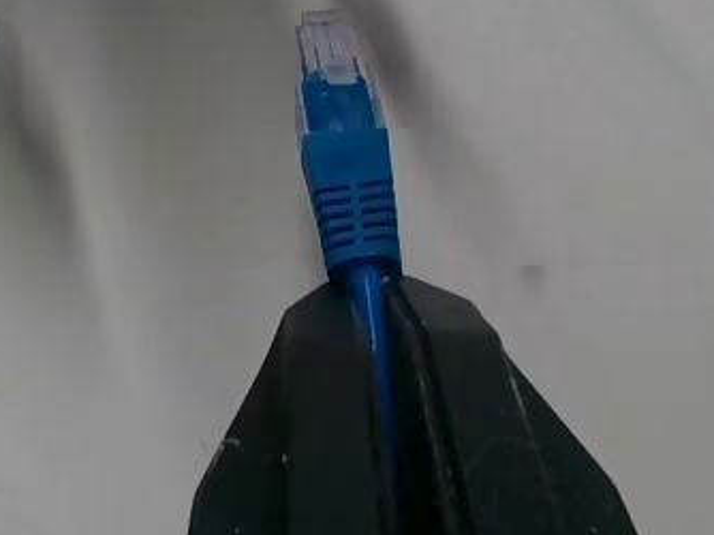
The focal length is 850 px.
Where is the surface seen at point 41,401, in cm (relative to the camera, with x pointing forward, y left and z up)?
(14.1, 5.4, -2.3)

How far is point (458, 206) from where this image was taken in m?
0.18

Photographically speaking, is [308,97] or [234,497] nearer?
[234,497]

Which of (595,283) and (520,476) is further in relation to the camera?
(595,283)

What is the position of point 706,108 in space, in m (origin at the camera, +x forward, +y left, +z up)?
(0.204, -0.082, 0.038)

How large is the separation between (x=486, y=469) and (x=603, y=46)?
0.17m

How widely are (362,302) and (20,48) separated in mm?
123

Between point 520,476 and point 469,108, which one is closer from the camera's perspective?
point 520,476

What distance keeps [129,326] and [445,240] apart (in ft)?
0.21

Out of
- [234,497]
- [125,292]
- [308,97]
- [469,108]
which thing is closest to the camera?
[234,497]

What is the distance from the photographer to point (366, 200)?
101 mm

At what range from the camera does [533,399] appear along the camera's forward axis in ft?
0.24

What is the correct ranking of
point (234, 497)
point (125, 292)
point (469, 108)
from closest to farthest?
point (234, 497) < point (125, 292) < point (469, 108)

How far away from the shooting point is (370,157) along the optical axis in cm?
10.3

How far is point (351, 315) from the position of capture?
8.8 cm

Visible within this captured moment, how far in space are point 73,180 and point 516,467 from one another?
124mm

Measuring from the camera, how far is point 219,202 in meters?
0.17

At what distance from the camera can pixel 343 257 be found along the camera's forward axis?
0.10 m

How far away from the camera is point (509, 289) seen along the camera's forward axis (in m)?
0.17

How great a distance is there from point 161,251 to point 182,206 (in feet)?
0.04

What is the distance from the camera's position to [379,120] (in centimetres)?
10.7

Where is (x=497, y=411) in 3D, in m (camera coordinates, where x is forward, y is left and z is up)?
(0.070, -0.011, -0.012)
